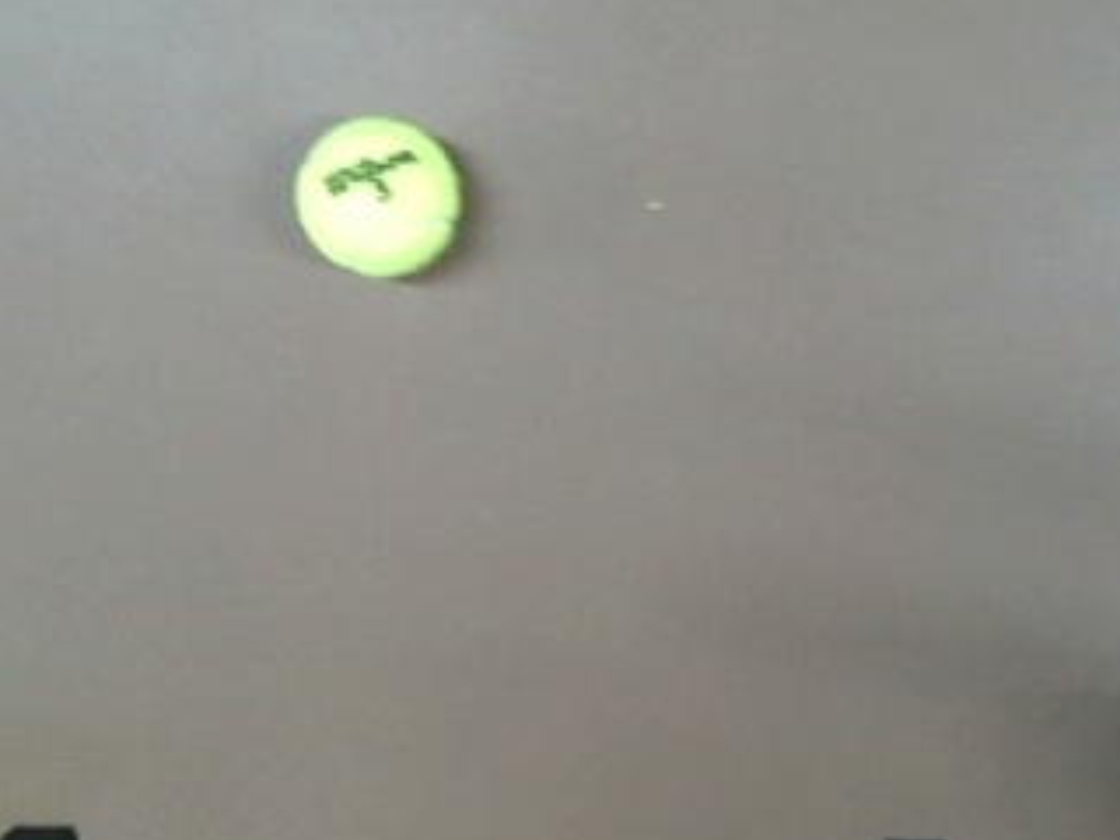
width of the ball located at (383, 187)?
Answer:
I'd say 70 mm.
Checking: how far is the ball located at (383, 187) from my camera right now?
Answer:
That's 572 mm.
